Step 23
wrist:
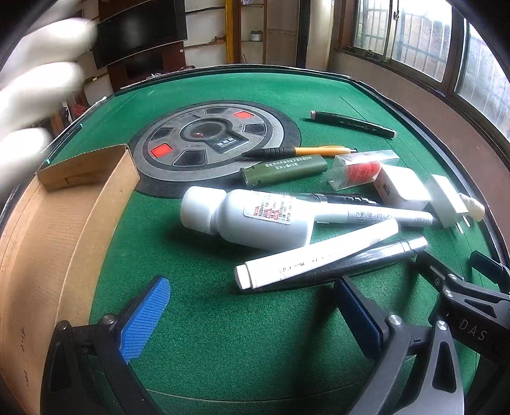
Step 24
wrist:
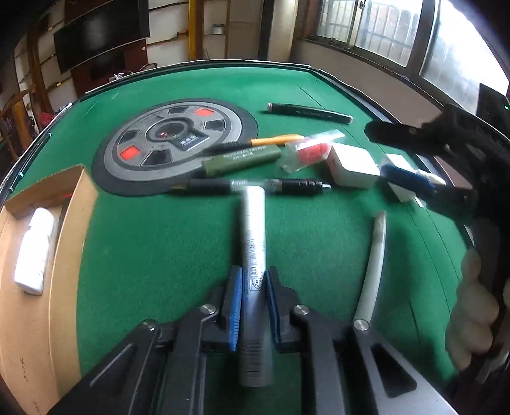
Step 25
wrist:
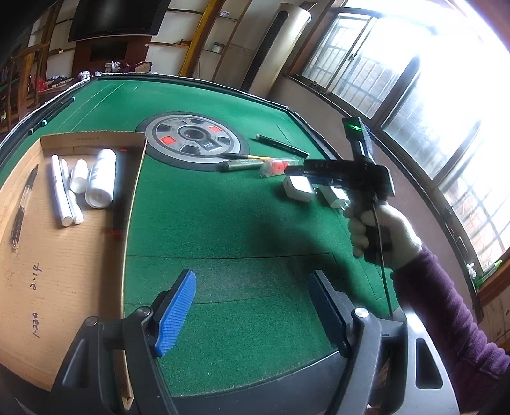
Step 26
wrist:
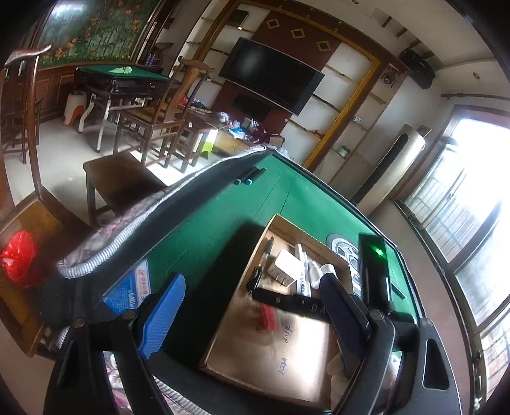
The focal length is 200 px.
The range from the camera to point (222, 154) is 89.5 in.
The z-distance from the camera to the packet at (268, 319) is 9.1 in.
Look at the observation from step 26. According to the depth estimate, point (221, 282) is 10.0 in from the camera.
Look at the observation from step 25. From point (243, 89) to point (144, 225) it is 87.0 in.
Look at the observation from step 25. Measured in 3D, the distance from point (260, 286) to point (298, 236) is 4.2 in.
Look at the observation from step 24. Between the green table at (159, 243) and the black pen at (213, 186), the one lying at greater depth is the black pen.
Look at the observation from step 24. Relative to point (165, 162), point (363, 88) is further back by 29.1 in.
